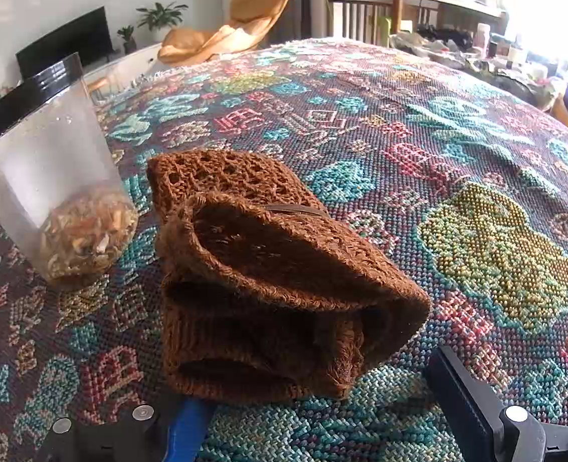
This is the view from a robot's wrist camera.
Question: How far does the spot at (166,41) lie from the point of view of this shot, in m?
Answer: 1.734 m.

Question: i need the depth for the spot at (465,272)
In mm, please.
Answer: 132 mm.

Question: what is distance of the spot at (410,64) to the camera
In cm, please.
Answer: 41.5 cm.

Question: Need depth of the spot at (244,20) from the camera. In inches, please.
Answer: 71.7 in.

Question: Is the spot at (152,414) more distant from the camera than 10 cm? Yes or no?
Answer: No.

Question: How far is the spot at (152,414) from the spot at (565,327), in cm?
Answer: 17.6 cm.

